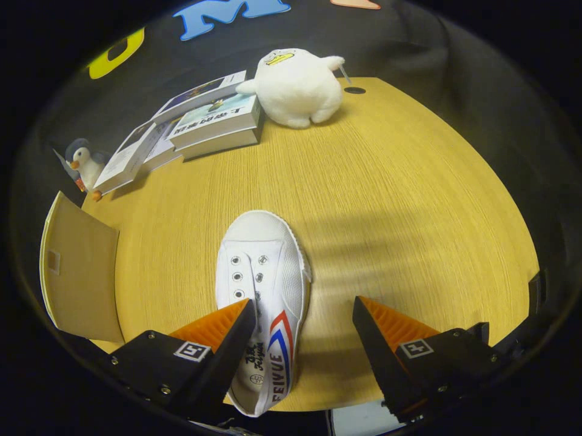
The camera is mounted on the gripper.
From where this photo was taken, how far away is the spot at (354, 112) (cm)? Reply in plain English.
Relative to the camera, the spot at (354, 112) sits at a depth of 33 cm.
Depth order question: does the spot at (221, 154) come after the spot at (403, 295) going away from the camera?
yep
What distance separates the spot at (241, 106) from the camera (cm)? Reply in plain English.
In this image, the depth of the spot at (241, 106) is roughly 28 cm.
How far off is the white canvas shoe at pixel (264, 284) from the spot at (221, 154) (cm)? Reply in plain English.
The actual distance between the spot at (221, 154) and the white canvas shoe at pixel (264, 284) is close to 28 cm.
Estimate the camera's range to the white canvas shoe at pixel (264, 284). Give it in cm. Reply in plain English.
From the viewpoint of this photo, the white canvas shoe at pixel (264, 284) is 15 cm away.
